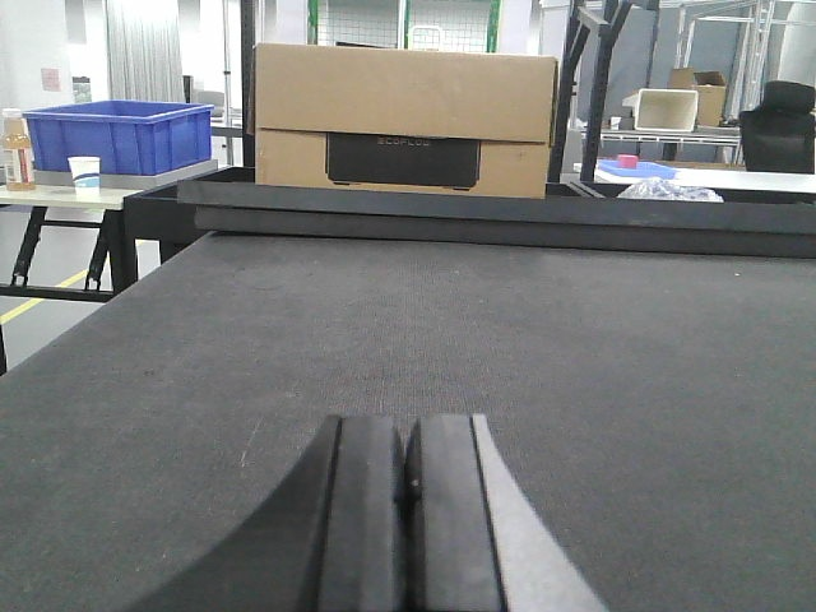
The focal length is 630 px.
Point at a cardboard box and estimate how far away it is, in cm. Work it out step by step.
Location: (380, 120)
Endpoints: (255, 113), (551, 127)
Size in pixels = √((551 - 255)² + (127 - 113)²) = 296 px
Real size ≈ 44.6 cm
Depth = focal length · real size / size in pixels = 630 · 44.6 / 296 = 94.9 cm
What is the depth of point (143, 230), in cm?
132.7
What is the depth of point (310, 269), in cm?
81.3
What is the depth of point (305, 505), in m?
0.088
